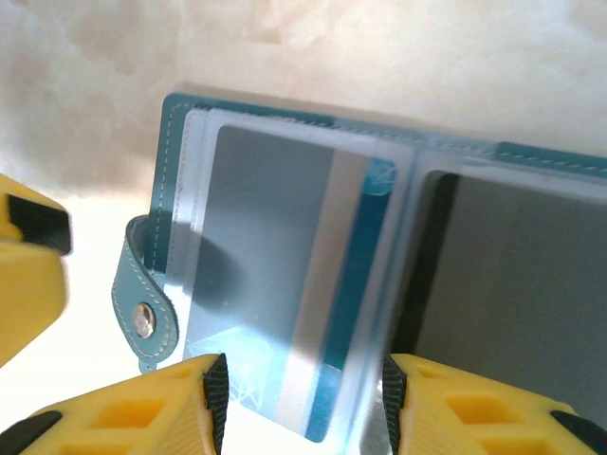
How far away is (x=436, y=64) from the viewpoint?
0.320ft

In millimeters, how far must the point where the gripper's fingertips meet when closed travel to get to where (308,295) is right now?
22

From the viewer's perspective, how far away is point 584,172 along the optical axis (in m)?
0.09

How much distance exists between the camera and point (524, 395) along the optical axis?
6.8cm

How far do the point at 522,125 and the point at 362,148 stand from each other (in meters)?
0.04

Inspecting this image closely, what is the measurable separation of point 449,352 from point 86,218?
0.456ft

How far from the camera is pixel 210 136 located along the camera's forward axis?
11.3 cm

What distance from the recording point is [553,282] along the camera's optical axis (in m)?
0.09

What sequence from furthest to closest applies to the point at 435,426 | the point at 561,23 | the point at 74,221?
1. the point at 74,221
2. the point at 561,23
3. the point at 435,426

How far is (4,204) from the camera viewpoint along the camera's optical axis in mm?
101

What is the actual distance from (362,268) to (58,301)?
7.4 centimetres

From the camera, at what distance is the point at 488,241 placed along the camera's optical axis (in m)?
0.09

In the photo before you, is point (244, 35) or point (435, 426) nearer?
point (435, 426)

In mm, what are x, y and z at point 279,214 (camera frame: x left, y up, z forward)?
(7, 5, 107)

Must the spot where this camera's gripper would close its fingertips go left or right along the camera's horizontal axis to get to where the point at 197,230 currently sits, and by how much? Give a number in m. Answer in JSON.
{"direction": "left", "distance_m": 0.034}

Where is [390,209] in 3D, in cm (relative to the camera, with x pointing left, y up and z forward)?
(-2.2, 0.6, 9.6)

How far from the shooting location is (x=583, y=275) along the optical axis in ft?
0.27

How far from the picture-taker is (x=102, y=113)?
13.8cm

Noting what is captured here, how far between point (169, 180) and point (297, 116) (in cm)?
4.6

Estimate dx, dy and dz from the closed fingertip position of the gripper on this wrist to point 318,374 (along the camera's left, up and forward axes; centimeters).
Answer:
(-0.4, -0.6, 1.5)

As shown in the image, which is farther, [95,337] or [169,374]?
[95,337]

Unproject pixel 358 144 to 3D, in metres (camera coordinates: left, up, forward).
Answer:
(-0.014, 0.023, 0.097)

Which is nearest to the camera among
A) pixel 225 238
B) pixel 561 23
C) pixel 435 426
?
pixel 435 426

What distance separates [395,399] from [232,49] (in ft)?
0.36

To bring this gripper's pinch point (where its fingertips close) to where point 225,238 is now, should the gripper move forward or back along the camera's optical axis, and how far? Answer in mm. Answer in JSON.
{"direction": "forward", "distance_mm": 22}

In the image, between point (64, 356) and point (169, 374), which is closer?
point (169, 374)

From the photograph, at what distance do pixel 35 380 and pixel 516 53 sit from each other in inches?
8.87
